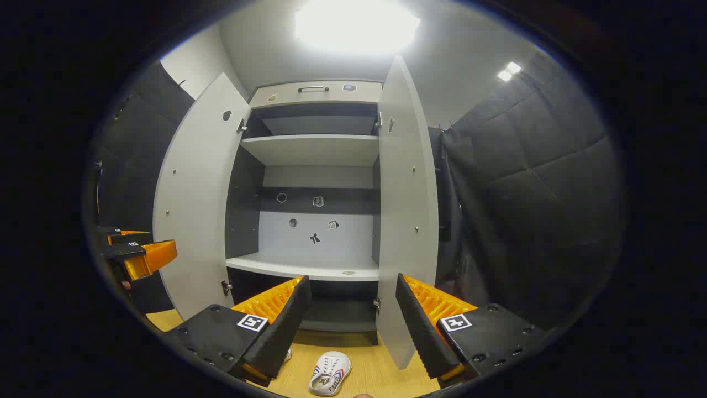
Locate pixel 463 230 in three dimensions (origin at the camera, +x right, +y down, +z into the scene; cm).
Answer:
(72.5, 20.7, 100.1)

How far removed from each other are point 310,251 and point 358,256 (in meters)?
0.198

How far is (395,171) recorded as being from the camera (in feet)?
1.108

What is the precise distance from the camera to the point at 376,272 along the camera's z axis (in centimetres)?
46.7

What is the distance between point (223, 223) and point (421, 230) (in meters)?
0.517

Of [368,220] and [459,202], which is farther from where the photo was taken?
[459,202]

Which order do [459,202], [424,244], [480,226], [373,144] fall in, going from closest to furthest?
[424,244] → [373,144] → [480,226] → [459,202]

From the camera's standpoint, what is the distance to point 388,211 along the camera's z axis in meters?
0.383

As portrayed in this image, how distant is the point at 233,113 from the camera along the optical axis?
0.379 m

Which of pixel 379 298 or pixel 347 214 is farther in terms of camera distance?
pixel 347 214

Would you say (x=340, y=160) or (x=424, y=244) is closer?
(x=424, y=244)

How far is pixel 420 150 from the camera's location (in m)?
0.220

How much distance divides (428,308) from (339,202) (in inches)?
25.67

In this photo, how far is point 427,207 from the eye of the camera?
0.203 m

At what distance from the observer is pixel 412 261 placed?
0.228 m

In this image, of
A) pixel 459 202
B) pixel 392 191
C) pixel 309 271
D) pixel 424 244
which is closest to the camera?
pixel 424 244

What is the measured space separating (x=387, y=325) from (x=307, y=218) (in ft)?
1.774

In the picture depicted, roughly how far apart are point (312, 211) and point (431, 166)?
57.7 cm

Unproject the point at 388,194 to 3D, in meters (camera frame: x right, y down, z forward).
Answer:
(0.075, -0.023, 0.389)

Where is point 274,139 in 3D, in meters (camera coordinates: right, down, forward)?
(-0.255, -0.231, 0.486)

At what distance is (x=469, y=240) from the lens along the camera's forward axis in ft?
3.053

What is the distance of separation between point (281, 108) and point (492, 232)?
1.180m

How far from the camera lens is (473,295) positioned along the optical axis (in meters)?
0.758
